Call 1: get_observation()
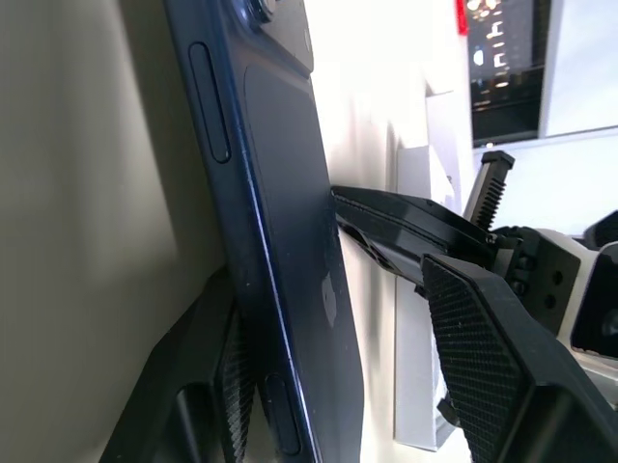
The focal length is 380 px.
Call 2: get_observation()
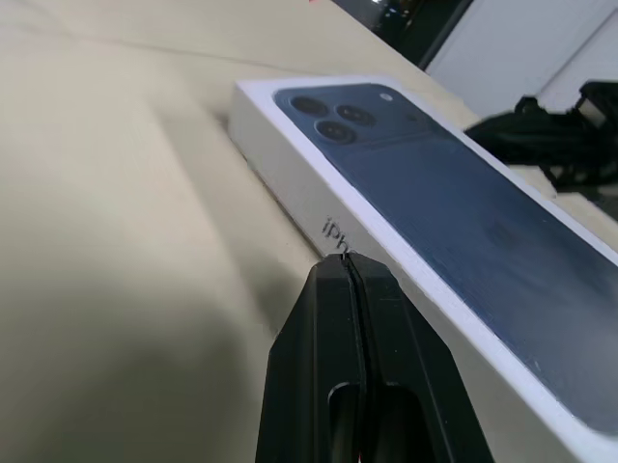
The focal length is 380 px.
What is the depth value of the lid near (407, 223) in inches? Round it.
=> 5
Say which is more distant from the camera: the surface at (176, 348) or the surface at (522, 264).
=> surface at (522, 264)
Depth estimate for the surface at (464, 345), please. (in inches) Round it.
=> 4
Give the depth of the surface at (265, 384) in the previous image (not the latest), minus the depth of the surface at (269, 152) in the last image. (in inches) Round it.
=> -3
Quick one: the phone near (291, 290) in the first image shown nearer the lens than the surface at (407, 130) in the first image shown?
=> Yes
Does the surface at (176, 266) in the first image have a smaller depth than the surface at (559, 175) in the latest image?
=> Yes
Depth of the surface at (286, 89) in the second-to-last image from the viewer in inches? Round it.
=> 4
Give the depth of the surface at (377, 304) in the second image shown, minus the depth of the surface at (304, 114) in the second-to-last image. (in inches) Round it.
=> -2
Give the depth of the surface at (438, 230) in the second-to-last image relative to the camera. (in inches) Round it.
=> 6
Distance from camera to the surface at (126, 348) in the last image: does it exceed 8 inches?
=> No
